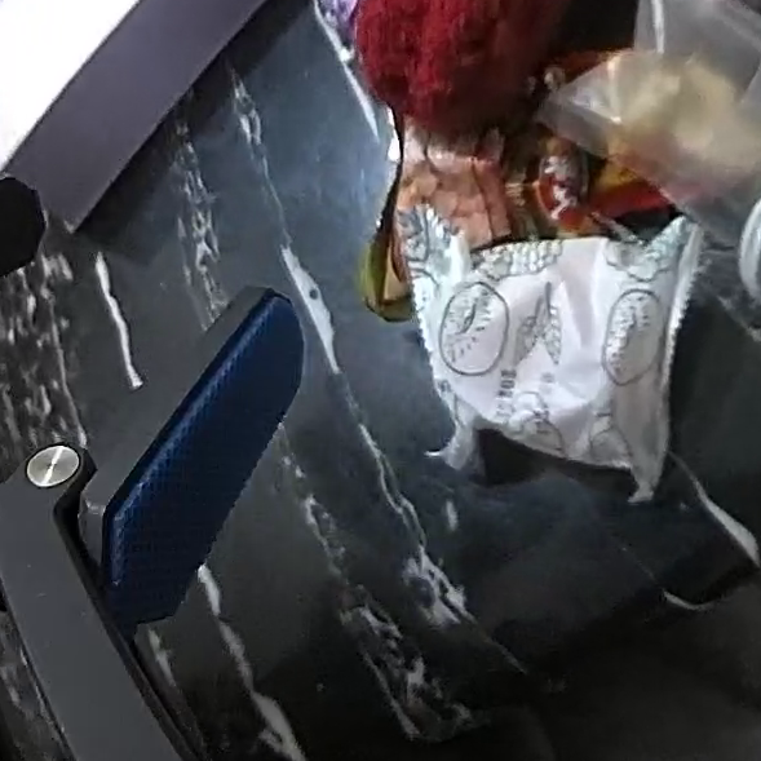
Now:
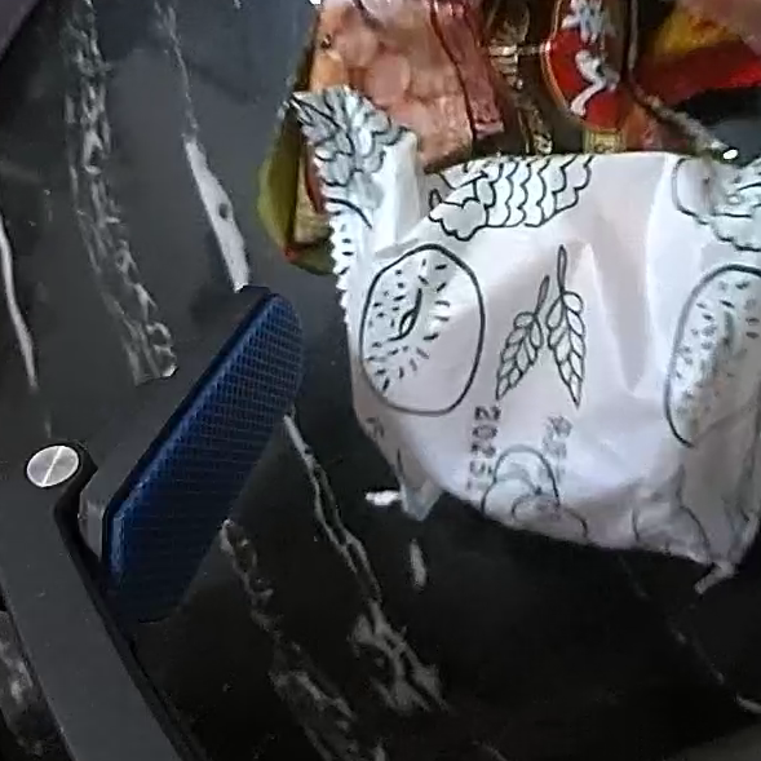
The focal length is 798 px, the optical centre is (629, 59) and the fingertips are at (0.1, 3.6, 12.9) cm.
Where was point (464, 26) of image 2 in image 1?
[490, 172]
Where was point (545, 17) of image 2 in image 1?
[535, 167]
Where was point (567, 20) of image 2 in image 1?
[547, 169]
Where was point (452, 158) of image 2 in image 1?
[482, 246]
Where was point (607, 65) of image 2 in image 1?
[570, 193]
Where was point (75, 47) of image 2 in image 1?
[182, 182]
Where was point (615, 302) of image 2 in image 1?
[576, 310]
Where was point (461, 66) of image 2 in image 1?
[487, 195]
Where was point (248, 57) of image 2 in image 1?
[325, 194]
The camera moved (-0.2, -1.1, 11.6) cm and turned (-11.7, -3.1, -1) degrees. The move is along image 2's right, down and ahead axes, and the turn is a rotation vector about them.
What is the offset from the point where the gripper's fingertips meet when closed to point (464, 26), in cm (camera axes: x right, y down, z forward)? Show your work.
Same point in image 1: (490, 172)
Lens distortion: small
With the camera's turn undone = (490, 172) rotated by (11.7, 3.1, 1) degrees = (535, 6)
Shift in x = 535 - 464 = 71 px
Pixels from centre = 535 - 629 = -94 px
Depth = (focal length * move right - pixels from centre * move ahead) / shift = (798 * (-0.2) - (-94) * 11.6) / 71 = (-159.6 - (-1090.4)) / 71 = 930.8 / 71 = 13.1 cm
Right of the camera = (x - centre x) * depth / focal length = (464 - 629) * 13.1 / 798 = -2.7 cm
Down from the camera = (y - centre y) * depth / focal length = (26 - 59) * 13.1 / 798 = -0.5 cm
From the fingertips = (right, down, depth) - fingertips = (-2.7, -0.5, 13.1) - (0.1, 3.6, 12.9) = (-2.8, -4.1, 0.2) cm
Between the fingers? no
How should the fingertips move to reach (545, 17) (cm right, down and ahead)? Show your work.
Same point in image 1: (535, 167)
Lens distortion: too large to triangulate
Estimated depth ~ 13.8 cm
Right of the camera = (x - centre x) * depth / focal length = (545 - 629) * 13.8 / 798 = -1.5 cm
Down from the camera = (y - centre y) * depth / focal length = (17 - 59) * 13.8 / 798 = -0.7 cm
From the fingertips = (right, down, depth) - fingertips = (-1.5, -0.7, 13.8) - (0.1, 3.6, 12.9) = (-1.6, -4.3, 0.9) cm
Between the fingers? no
